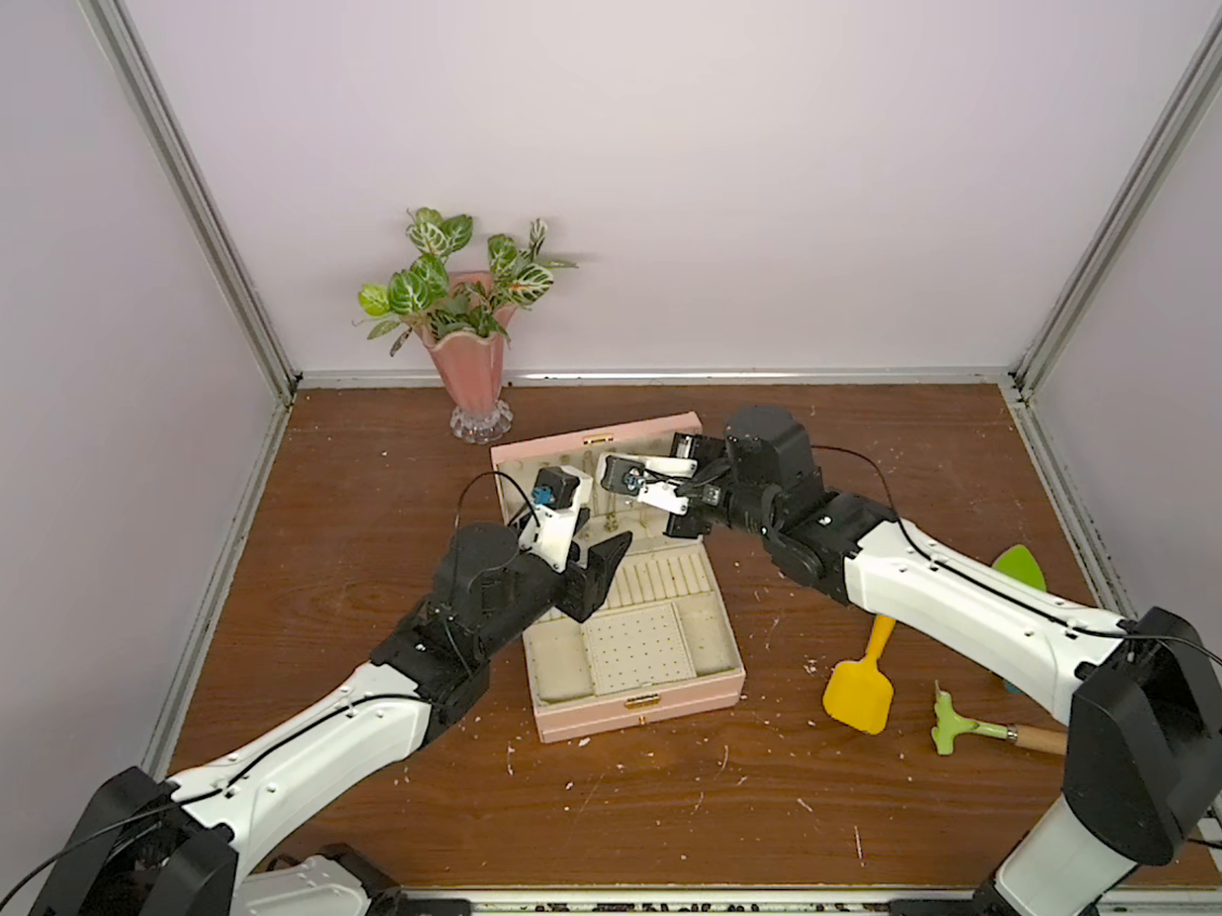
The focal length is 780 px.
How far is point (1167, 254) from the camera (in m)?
0.962
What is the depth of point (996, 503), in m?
1.085
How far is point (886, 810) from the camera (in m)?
0.831
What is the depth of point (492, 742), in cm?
88.0
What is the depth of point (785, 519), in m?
0.644
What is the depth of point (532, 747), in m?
0.871
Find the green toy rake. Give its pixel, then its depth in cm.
(948, 722), 88.8 cm
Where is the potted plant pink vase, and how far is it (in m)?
(463, 318), 1.034 m
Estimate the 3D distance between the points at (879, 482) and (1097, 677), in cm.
67.3
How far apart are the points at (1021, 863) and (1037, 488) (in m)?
0.624
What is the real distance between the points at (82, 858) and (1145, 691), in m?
0.643
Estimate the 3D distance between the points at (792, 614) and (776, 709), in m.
0.125
